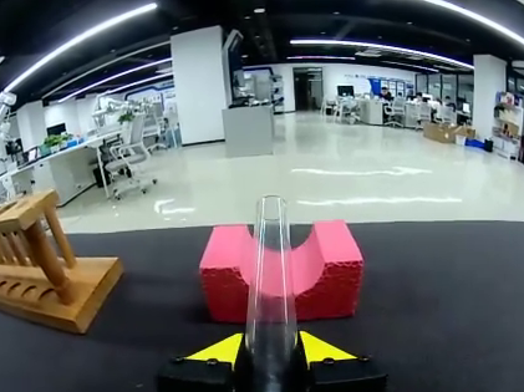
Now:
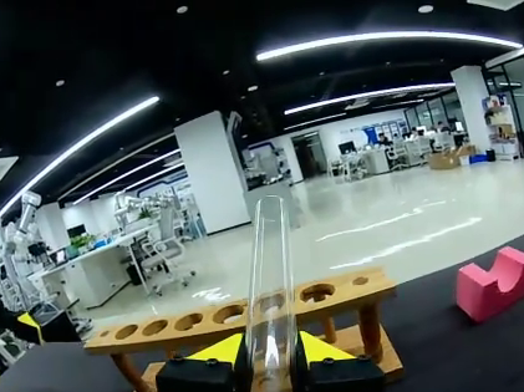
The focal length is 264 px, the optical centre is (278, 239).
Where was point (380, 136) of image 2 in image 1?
[383, 89]
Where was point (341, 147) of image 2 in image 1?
[340, 88]
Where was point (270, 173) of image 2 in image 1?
[261, 97]
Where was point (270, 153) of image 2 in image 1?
[267, 78]
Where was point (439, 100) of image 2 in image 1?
[455, 77]
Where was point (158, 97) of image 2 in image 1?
[157, 4]
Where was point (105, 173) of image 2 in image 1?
[93, 73]
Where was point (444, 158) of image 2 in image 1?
[440, 131]
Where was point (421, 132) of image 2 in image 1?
[426, 99]
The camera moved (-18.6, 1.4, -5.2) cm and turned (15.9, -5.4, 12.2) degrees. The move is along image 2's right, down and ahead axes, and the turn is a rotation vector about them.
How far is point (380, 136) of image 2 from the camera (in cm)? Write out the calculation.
Match in image 1: (383, 89)
Lens distortion: too large to triangulate
Depth by eye ≈ 501.3 cm
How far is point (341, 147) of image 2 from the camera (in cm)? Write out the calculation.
Match in image 1: (340, 88)
Lens distortion: too large to triangulate
Depth by eye ≈ 497.4 cm
